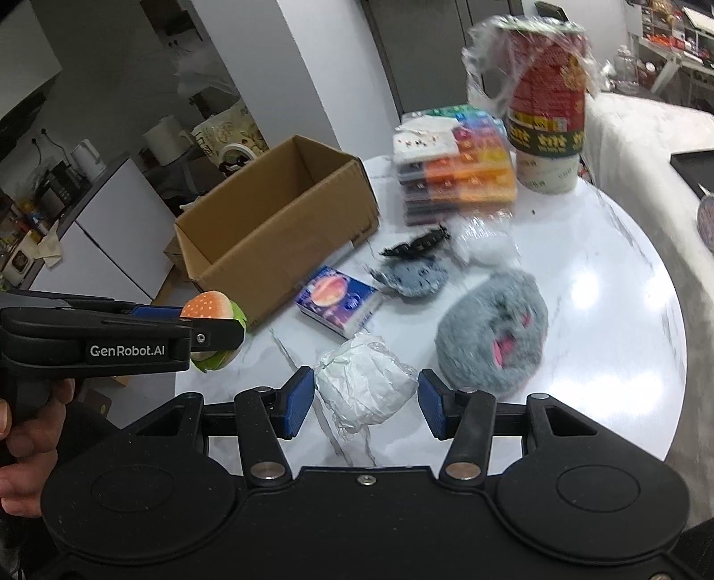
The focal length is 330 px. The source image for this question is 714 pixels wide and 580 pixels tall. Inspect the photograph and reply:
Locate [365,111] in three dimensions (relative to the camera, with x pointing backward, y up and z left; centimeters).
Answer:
(-122.8, 75.5, 0.5)

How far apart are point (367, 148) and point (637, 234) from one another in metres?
1.126

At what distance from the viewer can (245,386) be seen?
30.9 centimetres

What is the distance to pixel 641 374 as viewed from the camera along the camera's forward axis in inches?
7.75

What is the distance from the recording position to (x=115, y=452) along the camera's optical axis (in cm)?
5.0

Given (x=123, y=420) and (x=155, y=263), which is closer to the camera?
(x=123, y=420)

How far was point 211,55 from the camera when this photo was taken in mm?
805

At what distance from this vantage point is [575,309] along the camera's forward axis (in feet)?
0.830

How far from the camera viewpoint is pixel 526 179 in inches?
13.98

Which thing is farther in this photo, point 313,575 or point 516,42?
point 516,42

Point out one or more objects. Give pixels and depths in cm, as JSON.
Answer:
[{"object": "crumpled white packet", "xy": [363, 385], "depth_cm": 13.3}, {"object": "white marble table", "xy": [593, 276], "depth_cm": 26.5}]

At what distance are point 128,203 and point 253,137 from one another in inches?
36.17

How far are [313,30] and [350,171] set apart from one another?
86.4cm

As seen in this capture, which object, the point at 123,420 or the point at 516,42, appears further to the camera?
the point at 123,420

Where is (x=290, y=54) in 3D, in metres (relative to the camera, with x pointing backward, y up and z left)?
(-0.735, 0.670, 0.214)

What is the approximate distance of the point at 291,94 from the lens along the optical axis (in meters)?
0.846

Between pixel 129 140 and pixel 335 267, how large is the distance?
2283 millimetres

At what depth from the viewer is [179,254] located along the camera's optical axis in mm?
1397
